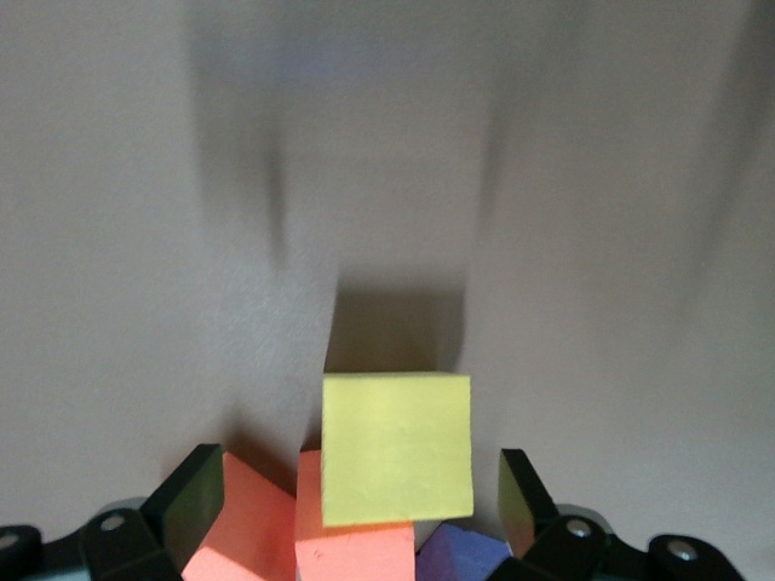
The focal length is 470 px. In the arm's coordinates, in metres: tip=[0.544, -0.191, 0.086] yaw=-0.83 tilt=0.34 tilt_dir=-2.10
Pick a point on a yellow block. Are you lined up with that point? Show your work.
Yellow block: pixel (396, 429)
Spot straight below the gripper: (357, 410)
Gap right in the picture ≈ 0.017 m
Gap up in the picture ≈ -0.008 m
Picture right, in the arm's axes = (cos(yaw), sin(yaw)) = (cos(-0.83), sin(-0.83)) = (0.675, -0.738)
Picture up, in the arm's axes = (-sin(yaw), cos(yaw)) = (0.738, 0.675)
Move = gap right · picture right + gap up · picture up = 0.017 · (0.675, -0.738) + (-0.008) · (0.738, 0.675) = (0.006, -0.018) m
New position = tip + move = (0.544, -0.191) + (0.006, -0.018) = (0.550, -0.209) m
Length of the move = √(0.006² + (-0.018)²) = 0.019 m
Lined up (within 0.02 m)? 0.019 < 0.02, so yes
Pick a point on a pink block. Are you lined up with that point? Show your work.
Pink block: pixel (369, 551)
Spot straight below the gripper: (357, 410)
Gap right in the picture ≈ 0.002 m
Gap up in the picture ≈ -0.088 m
Picture right, in the arm's axes = (cos(yaw), sin(yaw)) = (cos(-0.83), sin(-0.83)) = (0.675, -0.738)
Picture up, in the arm's axes = (-sin(yaw), cos(yaw)) = (0.738, 0.675)
Move = gap right · picture right + gap up · picture up = 0.002 · (0.675, -0.738) + (-0.088) · (0.738, 0.675) = (-0.064, -0.061) m
New position = tip + move = (0.544, -0.191) + (-0.064, -0.061) = (0.480, -0.252) m
Length of the move = √((-0.064)² + (-0.061)²) = 0.088 m
Lined up (within 0.02 m)? 0.088 ≥ 0.02, so no
